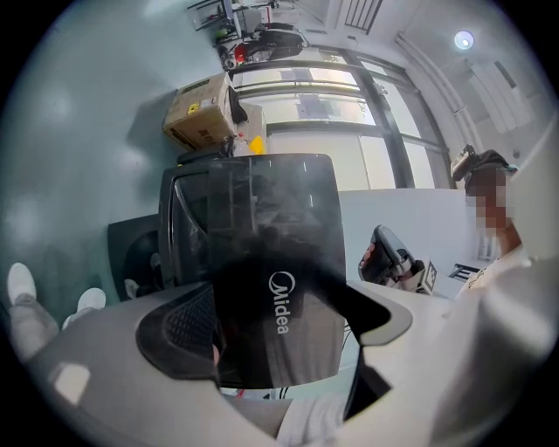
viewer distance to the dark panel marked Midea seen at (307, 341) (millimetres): 85
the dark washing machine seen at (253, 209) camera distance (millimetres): 96
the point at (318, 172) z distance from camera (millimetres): 100
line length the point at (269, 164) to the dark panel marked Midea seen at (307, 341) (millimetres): 148
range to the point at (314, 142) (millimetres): 1521
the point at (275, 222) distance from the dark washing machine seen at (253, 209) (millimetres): 19
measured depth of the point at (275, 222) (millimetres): 95
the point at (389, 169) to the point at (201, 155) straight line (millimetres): 2271
